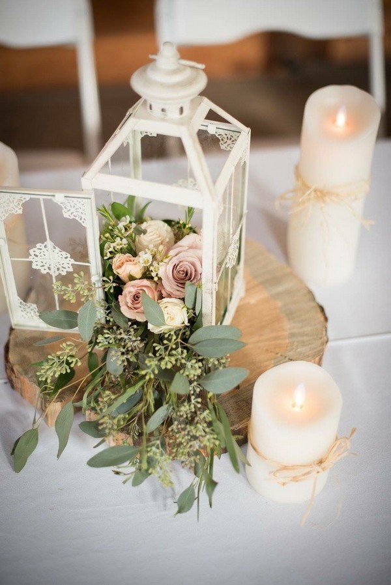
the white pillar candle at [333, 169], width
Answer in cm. 7.1 cm
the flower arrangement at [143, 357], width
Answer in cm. 19.2 cm
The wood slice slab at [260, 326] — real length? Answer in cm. 33.4 cm
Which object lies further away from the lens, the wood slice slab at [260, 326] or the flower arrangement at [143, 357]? The wood slice slab
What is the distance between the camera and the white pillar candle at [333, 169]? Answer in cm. 105.7 cm
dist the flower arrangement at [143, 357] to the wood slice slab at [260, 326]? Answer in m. 0.187 m
